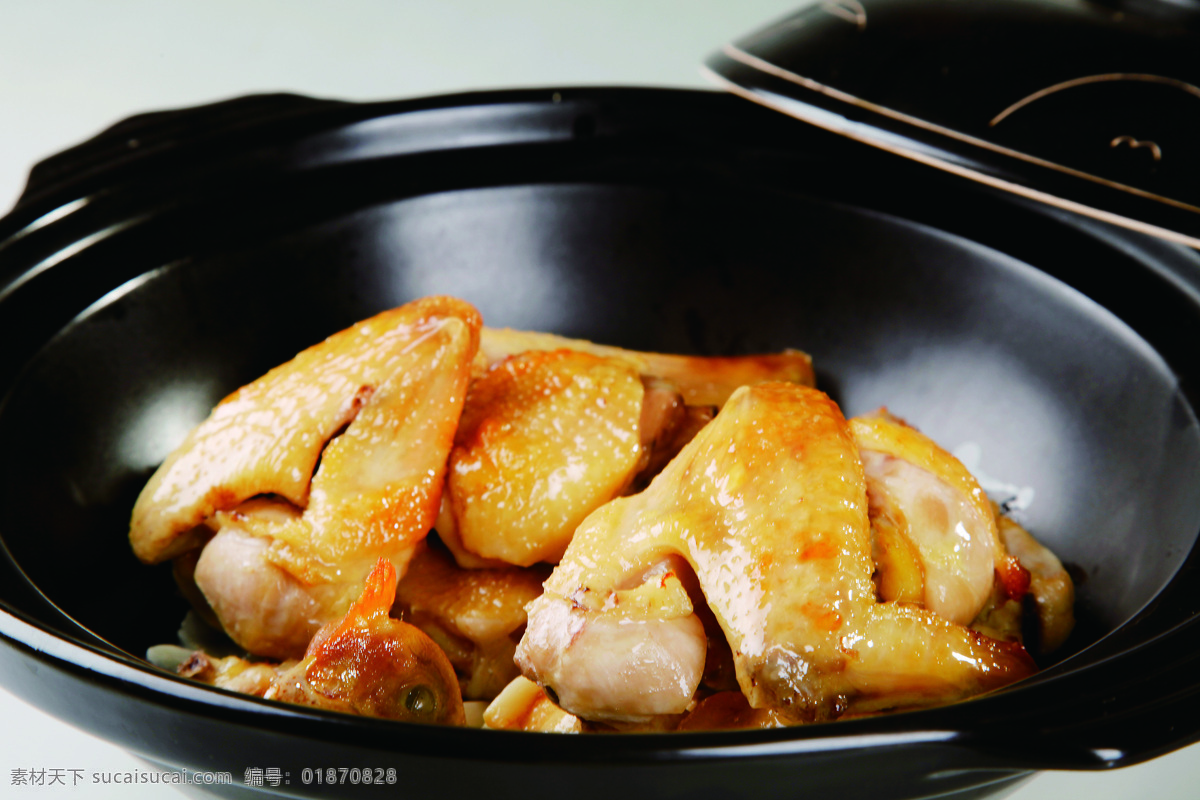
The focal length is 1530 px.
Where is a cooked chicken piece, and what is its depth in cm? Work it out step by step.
Pixel: (751, 581)
Opposite edges: (550, 577), (1021, 649)
Size in pixels = √((1021 − 550)² + (649 − 577)²) = 476 px
Real size ≈ 9.1 cm
Depth = focal length × real size / size in pixels = 1530 × 9.1 / 476 = 29.2 cm
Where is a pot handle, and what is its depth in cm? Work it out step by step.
Pixel: (157, 139)
Opposite edges: (25, 182), (349, 103)
Size in pixels = √((349 − 25)² + (182 − 103)²) = 333 px
Real size ≈ 9.3 cm
Depth = focal length × real size / size in pixels = 1530 × 9.3 / 333 = 42.7 cm
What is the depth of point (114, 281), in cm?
39.1
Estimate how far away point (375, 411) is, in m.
0.341
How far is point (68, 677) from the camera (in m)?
0.268
